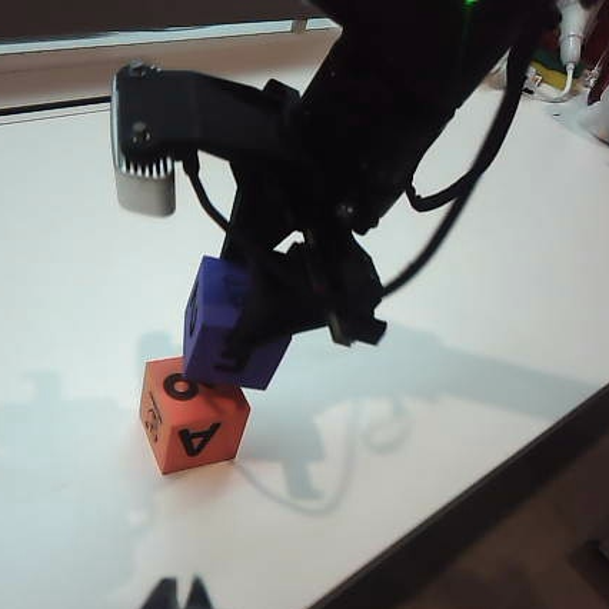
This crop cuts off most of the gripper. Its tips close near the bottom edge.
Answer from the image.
Quick one: fingertip distance to the orange block at [193, 421] in centimetres? Reply in plain English.
Answer: Around 28.1 cm to the orange block at [193, 421].
How long is a straight line from the fingertips to the purple block at [222, 282] in centimetres? Reply in plain English.
Answer: Approximately 27.2 cm.
